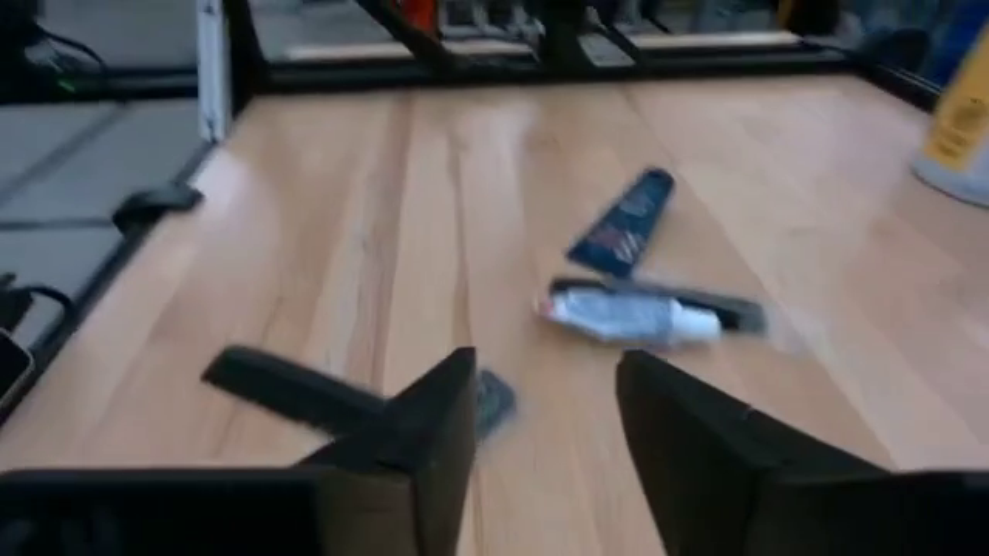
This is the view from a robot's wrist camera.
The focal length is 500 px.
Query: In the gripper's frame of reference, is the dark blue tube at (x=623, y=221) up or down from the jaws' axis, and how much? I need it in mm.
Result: Down 30 mm.
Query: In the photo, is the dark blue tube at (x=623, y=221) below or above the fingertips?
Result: Above.
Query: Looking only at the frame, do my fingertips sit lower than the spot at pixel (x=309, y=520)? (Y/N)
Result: N.
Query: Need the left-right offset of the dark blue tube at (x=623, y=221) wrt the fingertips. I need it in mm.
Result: Right 79 mm.
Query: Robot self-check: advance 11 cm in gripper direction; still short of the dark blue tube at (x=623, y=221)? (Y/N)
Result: Y.
